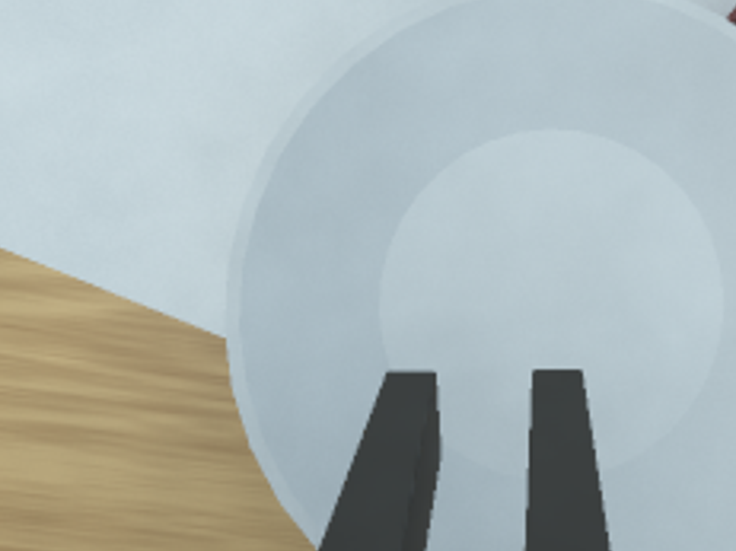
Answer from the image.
Euclidean point (383, 17)–the plate at (565, 246) - 69mm
the plate at (565, 246) camera range - 260mm
depth of point (555, 329) - 260mm
